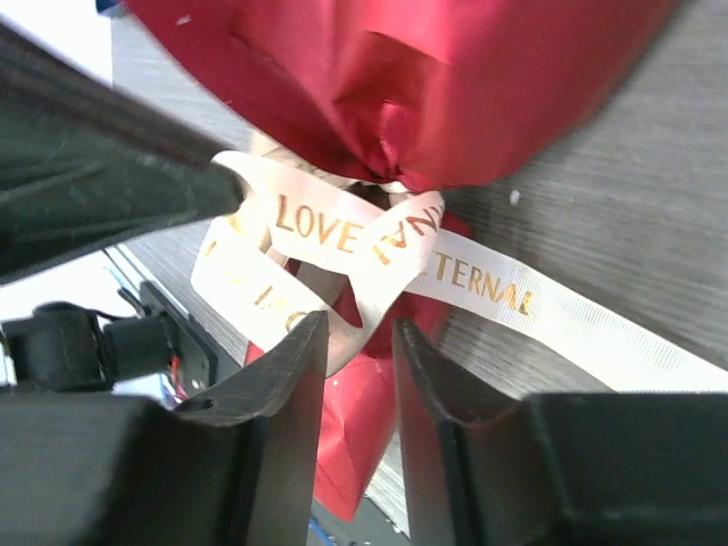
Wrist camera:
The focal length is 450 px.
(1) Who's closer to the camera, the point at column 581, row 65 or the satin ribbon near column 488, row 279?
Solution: the point at column 581, row 65
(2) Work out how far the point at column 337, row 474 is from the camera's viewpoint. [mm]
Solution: 187 mm
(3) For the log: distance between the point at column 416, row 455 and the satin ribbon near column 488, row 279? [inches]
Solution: 4.0 in
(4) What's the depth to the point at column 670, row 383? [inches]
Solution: 5.5 in
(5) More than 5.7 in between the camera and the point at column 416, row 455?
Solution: no
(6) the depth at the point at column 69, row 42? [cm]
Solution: 55.3 cm
